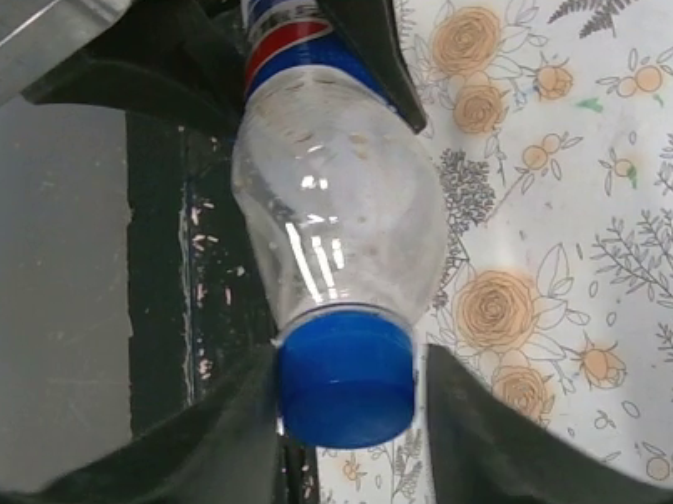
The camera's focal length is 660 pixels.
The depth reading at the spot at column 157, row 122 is 47.2 cm.
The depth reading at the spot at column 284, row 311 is 15.1 cm.
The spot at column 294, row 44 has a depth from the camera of 19.6 cm.
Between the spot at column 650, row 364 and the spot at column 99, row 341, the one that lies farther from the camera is the spot at column 99, row 341.
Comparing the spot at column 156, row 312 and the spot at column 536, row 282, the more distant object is the spot at column 156, row 312.
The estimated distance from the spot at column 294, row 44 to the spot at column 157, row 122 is 30.0 cm.
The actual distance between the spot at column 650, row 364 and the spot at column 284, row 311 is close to 19.3 cm.
